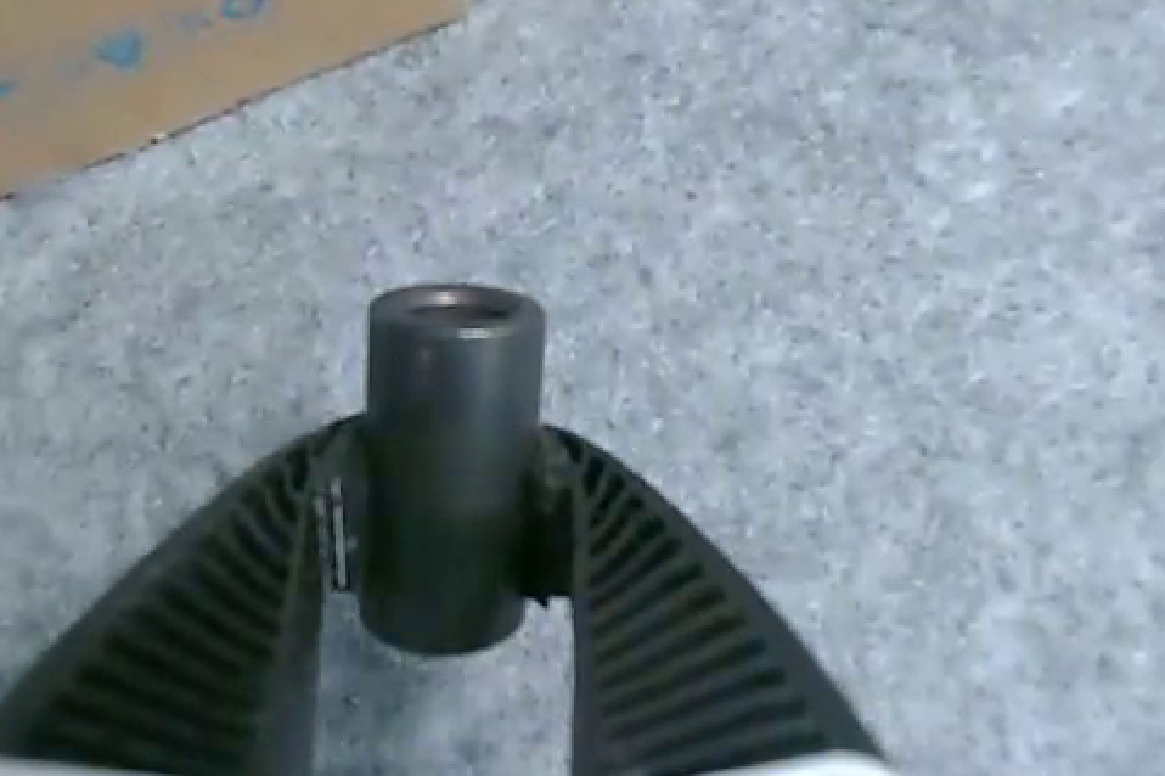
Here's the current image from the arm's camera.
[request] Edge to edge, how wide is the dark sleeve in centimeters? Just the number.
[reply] 1.8
